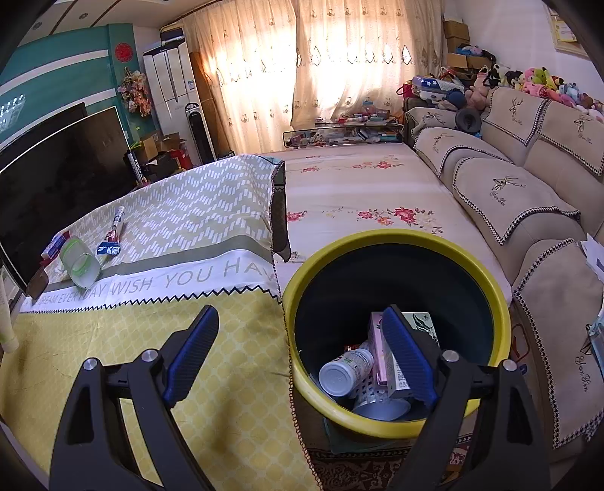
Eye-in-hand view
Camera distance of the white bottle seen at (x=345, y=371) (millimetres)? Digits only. 238
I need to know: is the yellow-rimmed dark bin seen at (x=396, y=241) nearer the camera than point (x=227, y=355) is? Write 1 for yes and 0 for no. 0
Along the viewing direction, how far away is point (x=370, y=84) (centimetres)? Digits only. 203.6
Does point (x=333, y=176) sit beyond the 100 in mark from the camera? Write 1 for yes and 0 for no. 0
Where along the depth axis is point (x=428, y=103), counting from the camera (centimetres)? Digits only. 153.5
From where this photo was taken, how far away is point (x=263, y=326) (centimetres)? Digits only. 15.9
